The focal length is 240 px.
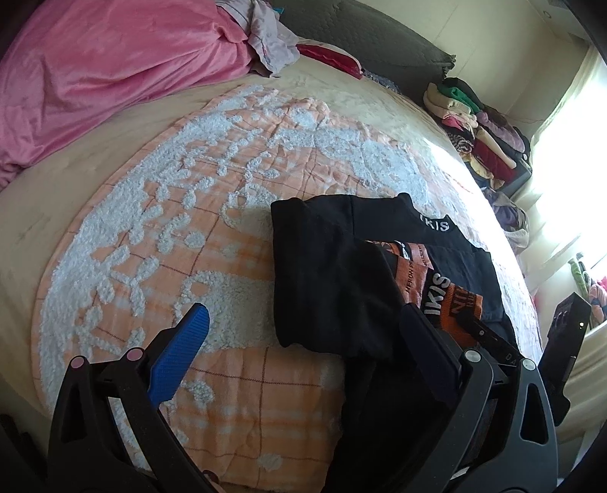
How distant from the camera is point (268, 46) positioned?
60.0 cm

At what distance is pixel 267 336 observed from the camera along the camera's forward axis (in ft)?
0.609

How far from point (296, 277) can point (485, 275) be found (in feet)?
1.342

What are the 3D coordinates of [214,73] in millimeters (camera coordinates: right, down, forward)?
(-221, -429, 436)

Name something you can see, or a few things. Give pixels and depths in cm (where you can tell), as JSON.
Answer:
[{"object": "grey headboard", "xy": [372, 45], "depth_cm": 130.9}, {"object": "pink blanket", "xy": [93, 71]}, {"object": "orange-and-white tufted bedspread", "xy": [234, 159], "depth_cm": 29.4}]

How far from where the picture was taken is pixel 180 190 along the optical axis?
235 mm

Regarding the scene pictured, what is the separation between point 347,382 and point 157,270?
0.637ft

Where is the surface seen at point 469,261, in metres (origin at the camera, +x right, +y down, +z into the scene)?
(0.322, 0.030, 0.375)

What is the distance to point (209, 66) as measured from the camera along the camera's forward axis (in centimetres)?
39.9

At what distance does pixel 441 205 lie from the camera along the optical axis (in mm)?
485

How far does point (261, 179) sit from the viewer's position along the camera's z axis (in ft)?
0.959

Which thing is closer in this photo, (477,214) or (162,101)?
(162,101)

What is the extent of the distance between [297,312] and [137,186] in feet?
0.736

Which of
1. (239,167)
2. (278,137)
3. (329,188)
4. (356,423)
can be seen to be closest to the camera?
(356,423)

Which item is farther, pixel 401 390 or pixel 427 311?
pixel 427 311

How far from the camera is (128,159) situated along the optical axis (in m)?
0.233

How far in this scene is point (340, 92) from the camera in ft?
2.469

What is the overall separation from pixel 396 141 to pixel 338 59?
1.013 meters
